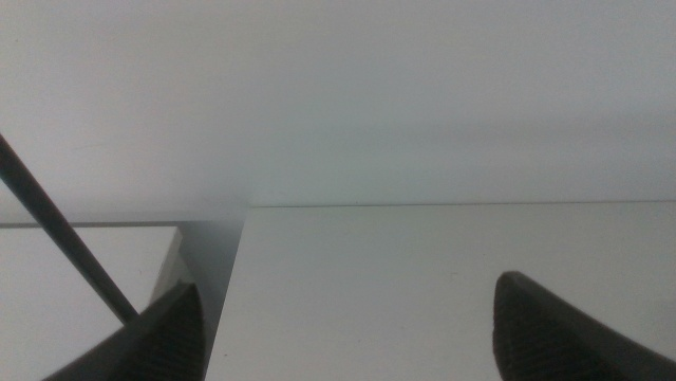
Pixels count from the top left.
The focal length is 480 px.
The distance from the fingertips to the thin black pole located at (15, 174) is 32.3 centimeters.
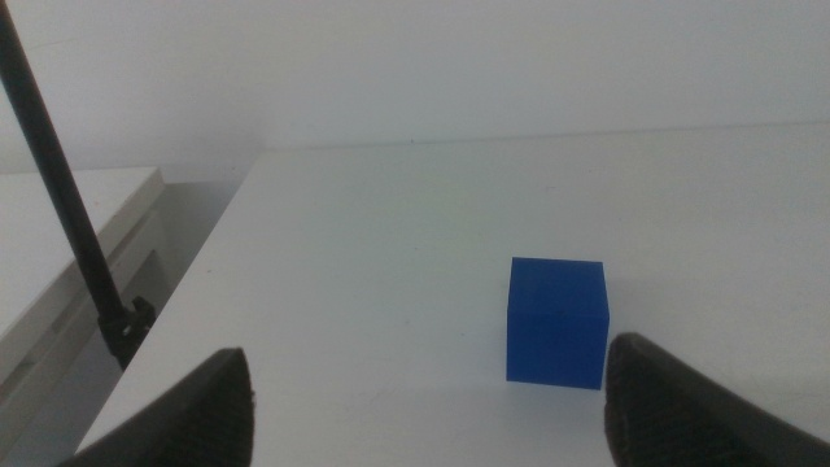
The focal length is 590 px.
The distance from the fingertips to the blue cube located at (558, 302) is 20.0 centimeters.
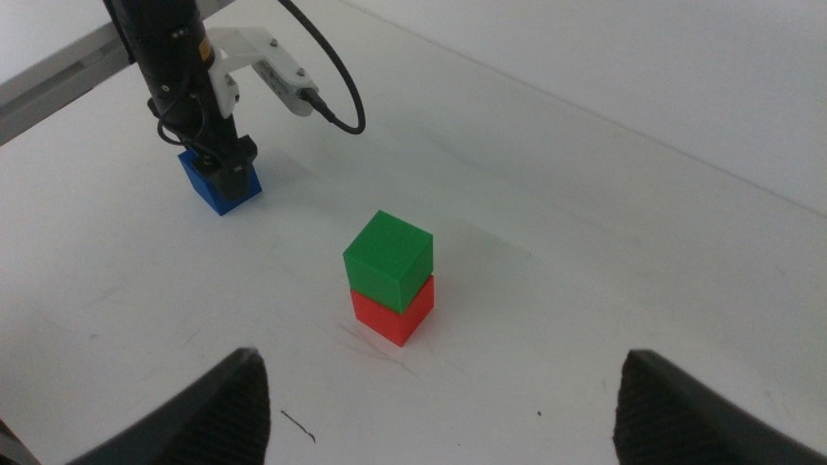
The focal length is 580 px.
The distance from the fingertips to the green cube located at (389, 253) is 31.5 centimeters.
